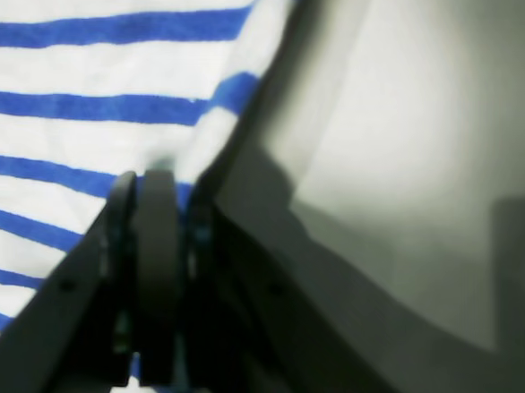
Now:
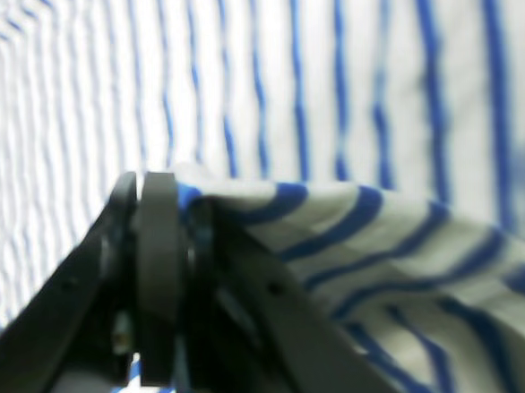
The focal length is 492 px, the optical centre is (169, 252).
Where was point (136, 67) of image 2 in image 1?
out of view
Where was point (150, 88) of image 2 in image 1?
out of view
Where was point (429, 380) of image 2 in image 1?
out of view
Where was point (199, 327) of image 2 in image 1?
on the gripper
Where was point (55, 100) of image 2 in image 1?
out of view
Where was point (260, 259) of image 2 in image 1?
on the gripper
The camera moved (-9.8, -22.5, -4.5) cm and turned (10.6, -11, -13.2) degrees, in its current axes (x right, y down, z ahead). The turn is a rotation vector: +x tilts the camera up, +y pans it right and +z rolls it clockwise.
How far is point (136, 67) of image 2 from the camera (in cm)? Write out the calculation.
In image 1: out of view, so can't triangulate
Estimated depth ≈ 27.0 cm
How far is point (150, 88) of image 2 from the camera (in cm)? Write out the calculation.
In image 1: out of view, so can't triangulate
Estimated depth ≈ 26.3 cm
